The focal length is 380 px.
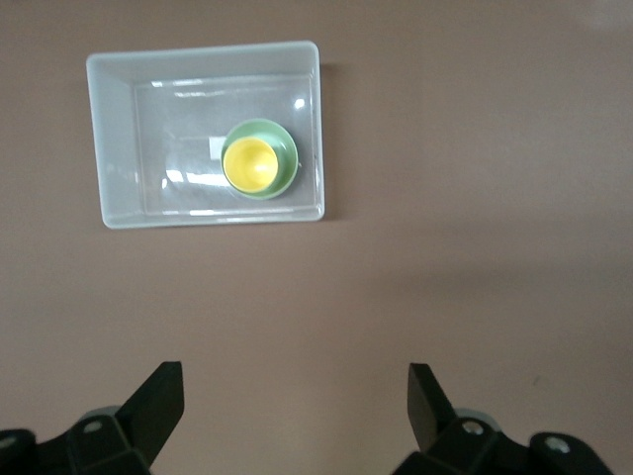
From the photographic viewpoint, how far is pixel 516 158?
617 millimetres

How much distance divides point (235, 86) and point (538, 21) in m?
0.486

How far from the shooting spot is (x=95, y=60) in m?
0.531

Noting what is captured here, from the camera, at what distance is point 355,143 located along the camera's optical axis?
0.622 m

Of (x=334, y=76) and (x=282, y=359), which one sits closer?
(x=334, y=76)

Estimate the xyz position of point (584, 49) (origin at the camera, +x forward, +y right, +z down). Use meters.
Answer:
(0.595, 0.413, -0.300)

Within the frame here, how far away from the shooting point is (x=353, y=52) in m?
0.606

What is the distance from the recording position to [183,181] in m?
0.636

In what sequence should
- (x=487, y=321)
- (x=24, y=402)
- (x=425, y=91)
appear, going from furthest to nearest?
(x=24, y=402) > (x=487, y=321) > (x=425, y=91)

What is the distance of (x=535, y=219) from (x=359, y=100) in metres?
0.348

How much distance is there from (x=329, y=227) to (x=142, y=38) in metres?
0.429

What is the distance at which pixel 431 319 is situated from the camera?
2.136 ft

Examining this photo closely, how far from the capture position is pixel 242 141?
1.777ft

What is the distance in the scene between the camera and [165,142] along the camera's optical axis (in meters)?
0.629

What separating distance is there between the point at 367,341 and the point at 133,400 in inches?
22.46

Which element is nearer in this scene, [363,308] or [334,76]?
[334,76]

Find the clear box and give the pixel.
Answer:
(114, 139)

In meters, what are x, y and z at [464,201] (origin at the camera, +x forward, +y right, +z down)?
(0.627, 0.237, -0.066)
